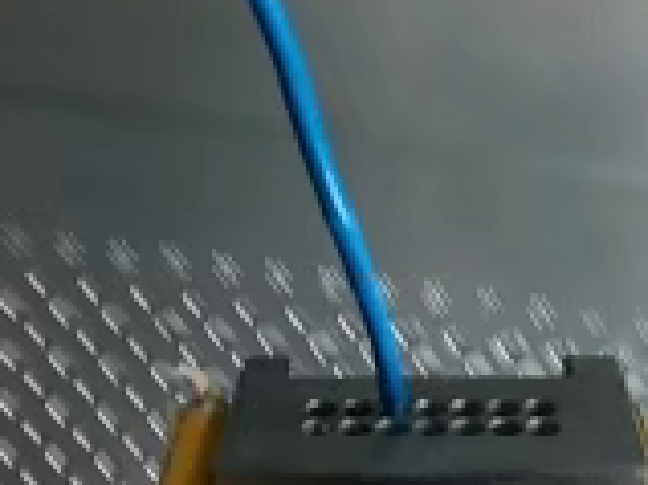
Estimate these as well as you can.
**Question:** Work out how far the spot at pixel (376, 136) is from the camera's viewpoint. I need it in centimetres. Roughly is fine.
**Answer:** 45cm.

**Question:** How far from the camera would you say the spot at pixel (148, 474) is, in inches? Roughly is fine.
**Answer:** 19in.

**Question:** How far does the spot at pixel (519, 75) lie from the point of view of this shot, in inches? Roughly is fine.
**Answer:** 17in.

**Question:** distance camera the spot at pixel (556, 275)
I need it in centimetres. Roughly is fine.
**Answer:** 45cm.

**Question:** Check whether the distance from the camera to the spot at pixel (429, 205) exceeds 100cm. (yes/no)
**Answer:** No.

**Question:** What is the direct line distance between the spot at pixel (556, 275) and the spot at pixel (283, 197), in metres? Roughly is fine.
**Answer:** 0.11m.

